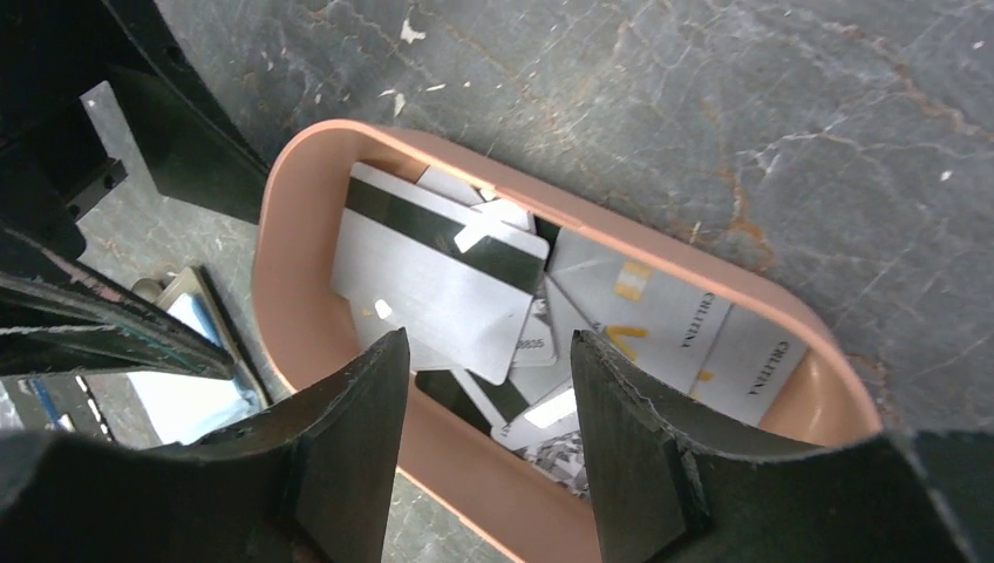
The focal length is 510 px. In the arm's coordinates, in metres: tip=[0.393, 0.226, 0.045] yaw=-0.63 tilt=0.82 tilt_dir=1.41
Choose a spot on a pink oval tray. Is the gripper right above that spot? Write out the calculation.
Pink oval tray: pixel (276, 259)
Where the gripper would land: (516, 324)
Error right in the image: about -0.088 m
Error up in the image: about 0.019 m
Image right, in the arm's axes = (cos(yaw), sin(yaw)) = (cos(-0.63), sin(-0.63)) = (0.808, -0.589)
Image up, in the arm's axes = (-sin(yaw), cos(yaw)) = (0.589, 0.808)
Move = error right * image right + error up * image up = -0.088 * (0.808, -0.589) + 0.019 * (0.589, 0.808) = (-0.060, 0.067) m
Target = tip + move = (0.393, 0.226) + (-0.060, 0.067) = (0.333, 0.293) m
Distance to move = sqrt((-0.060)^2 + 0.067^2) = 0.090 m
Lined up (within 0.02 m)? 0.090 >= 0.02, so no
